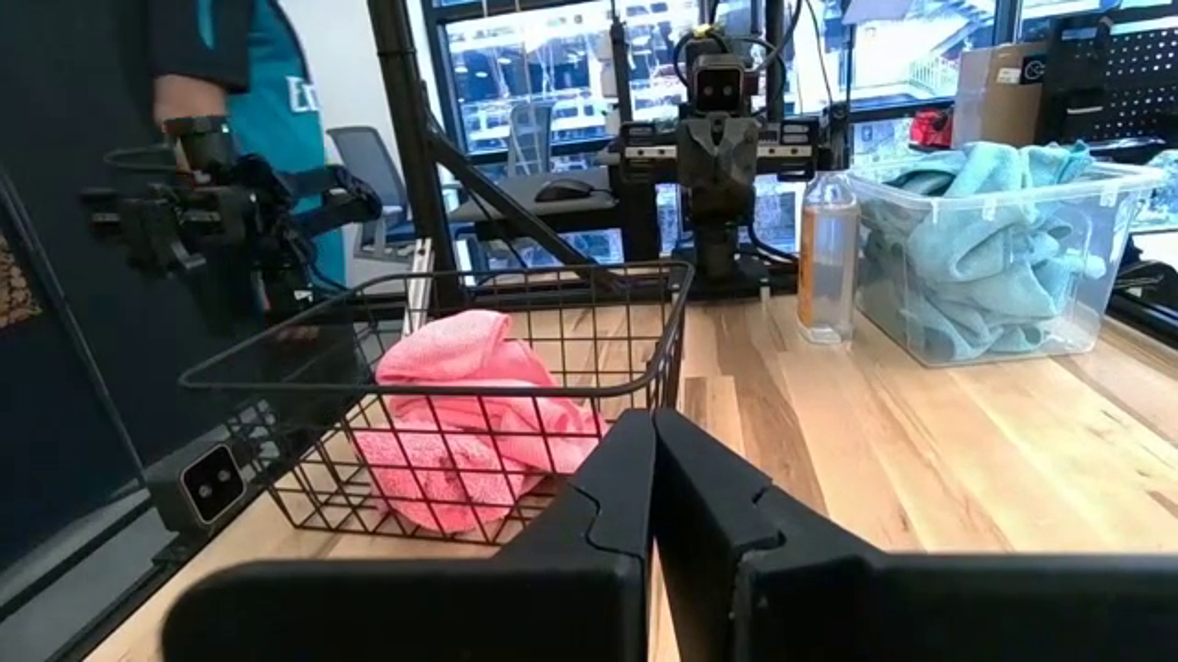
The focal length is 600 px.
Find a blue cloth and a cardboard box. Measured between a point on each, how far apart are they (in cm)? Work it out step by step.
Blue cloth: at (970, 273), depth ≈ 47.2 cm
Cardboard box: at (1000, 83), depth ≈ 202.1 cm
Offset in the image plane ≈ 133.8 cm
Depth offset = 202.1 - 47.2 = 154.9 cm
Straight-line distance = √(offset in the image plane² + depth offset²) = √(133.8² + 154.9²) = 204.7 cm
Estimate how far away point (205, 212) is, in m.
0.659
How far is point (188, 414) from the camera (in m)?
2.325
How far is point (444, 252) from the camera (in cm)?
78.2
